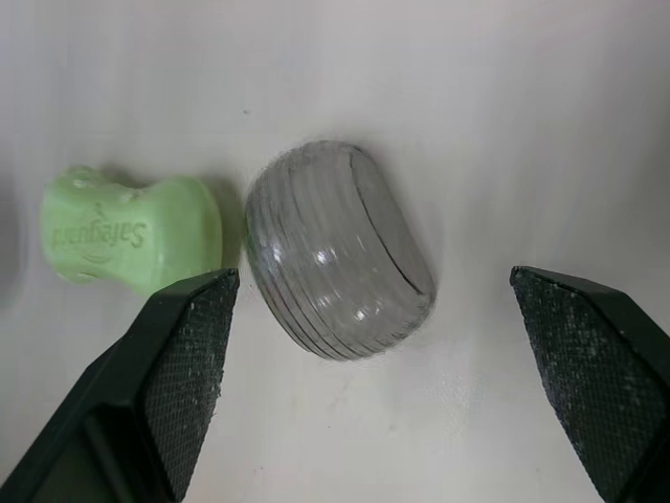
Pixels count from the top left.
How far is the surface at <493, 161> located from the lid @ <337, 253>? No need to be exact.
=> Close to 5 centimeters.
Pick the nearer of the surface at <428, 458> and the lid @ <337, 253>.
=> The lid @ <337, 253>.
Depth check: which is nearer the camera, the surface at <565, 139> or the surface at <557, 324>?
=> Going with the surface at <557, 324>.
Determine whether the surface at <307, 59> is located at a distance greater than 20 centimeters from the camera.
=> No
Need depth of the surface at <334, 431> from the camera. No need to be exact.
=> I'd say 14 centimeters.
